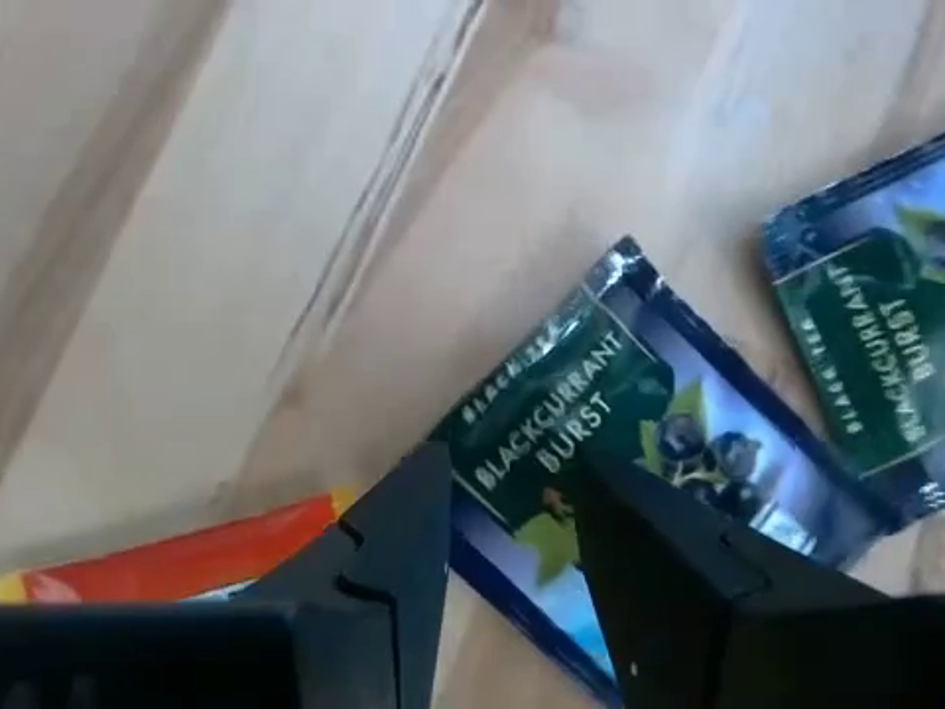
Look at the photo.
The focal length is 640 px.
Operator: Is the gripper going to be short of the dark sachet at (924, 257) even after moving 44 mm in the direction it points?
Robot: No
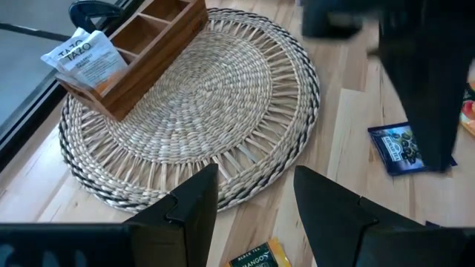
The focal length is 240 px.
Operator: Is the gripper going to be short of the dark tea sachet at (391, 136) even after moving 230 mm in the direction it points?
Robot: No
